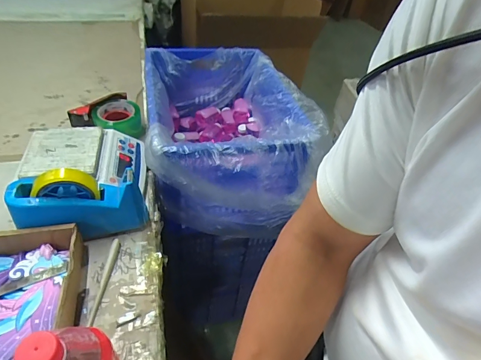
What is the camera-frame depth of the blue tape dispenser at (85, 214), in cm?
56.7
